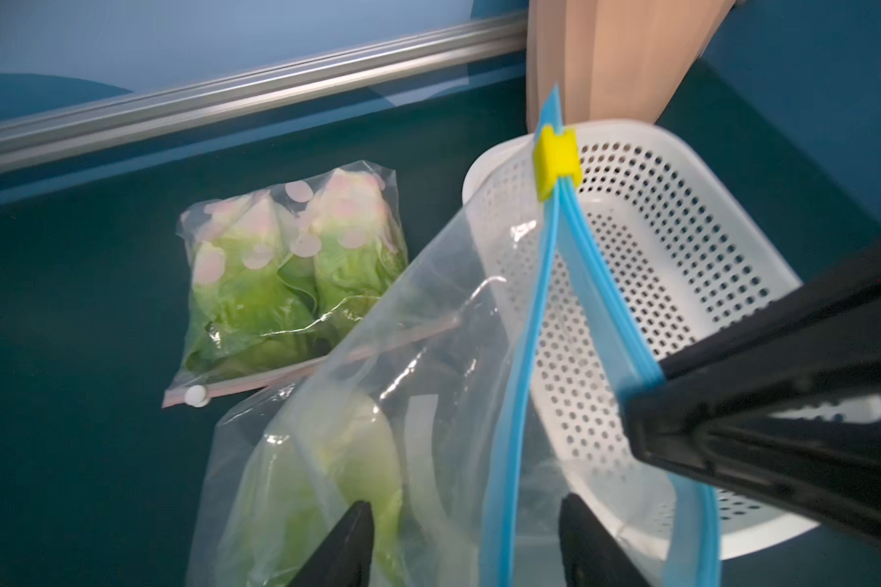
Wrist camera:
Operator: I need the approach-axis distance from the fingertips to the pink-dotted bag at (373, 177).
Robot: Around 294 millimetres.
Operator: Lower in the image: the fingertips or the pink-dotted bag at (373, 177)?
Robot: The fingertips.
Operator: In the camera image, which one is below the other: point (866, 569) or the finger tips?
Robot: Point (866, 569).
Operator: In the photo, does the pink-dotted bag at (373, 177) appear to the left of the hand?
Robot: Yes.
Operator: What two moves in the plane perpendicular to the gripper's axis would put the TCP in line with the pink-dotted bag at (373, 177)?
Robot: 91 millimetres left, 57 millimetres up.
